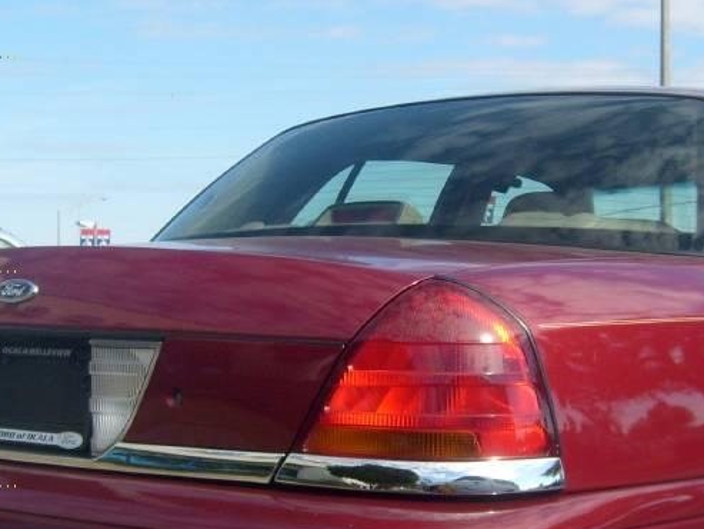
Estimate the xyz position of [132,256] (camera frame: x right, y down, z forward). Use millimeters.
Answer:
(-401, -13, 2492)

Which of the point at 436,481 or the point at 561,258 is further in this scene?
the point at 561,258

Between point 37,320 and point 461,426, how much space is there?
2.78 ft

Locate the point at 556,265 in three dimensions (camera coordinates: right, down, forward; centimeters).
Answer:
(37, 0, 243)

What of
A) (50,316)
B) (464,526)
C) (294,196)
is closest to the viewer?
(464,526)

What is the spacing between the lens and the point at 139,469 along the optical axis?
2.30 meters

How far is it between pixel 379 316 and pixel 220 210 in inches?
58.7

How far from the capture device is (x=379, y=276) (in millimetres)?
2275

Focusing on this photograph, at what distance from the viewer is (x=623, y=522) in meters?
2.20

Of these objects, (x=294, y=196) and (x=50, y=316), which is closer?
(x=50, y=316)

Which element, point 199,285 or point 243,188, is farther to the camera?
point 243,188

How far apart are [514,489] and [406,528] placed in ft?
0.63

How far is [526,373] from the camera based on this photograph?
7.08ft

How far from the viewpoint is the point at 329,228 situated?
10.5 feet

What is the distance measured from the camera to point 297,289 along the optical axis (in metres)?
2.28

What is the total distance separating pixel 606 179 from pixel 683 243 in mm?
265

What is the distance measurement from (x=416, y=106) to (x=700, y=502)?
165 cm

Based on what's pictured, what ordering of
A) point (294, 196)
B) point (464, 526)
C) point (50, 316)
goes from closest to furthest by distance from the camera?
point (464, 526) → point (50, 316) → point (294, 196)

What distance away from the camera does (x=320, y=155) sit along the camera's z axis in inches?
143

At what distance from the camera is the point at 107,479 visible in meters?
2.31

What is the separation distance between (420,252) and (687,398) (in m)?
0.58

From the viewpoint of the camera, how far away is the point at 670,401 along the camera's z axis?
236cm

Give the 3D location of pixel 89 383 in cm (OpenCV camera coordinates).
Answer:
(-47, 21, 242)
